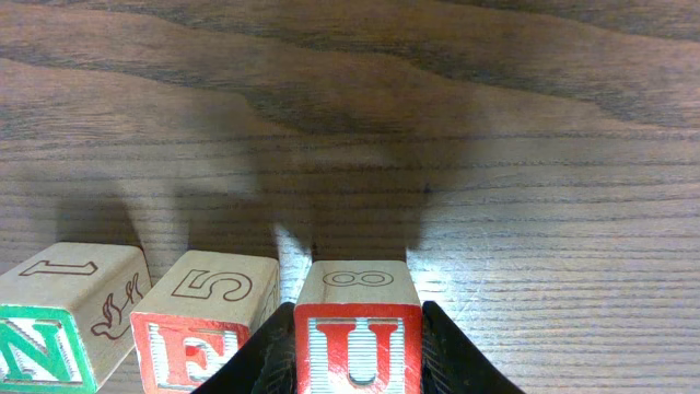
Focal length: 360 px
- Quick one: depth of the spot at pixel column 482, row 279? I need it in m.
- 0.113 m
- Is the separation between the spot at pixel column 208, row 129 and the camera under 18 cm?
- yep
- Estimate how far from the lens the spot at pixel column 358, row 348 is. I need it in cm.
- 8.3 cm
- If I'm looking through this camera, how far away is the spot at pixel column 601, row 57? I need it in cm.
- 8.7 cm
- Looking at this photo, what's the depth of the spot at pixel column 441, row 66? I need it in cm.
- 9.0 cm
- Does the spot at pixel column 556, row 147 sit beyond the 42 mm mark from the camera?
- yep
